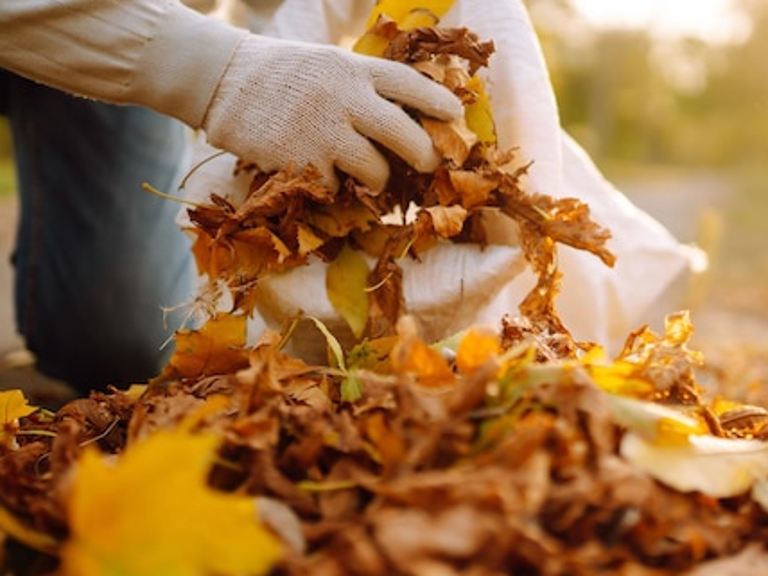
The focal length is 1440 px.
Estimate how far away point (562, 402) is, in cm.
81.8
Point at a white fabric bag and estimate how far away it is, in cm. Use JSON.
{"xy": [523, 130], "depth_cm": 109.1}
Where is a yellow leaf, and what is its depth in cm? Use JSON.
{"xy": [709, 465], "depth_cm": 81.7}
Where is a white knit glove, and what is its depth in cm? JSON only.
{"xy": [323, 110], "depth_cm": 99.7}
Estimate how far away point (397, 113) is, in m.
1.00
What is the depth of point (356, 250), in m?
1.03
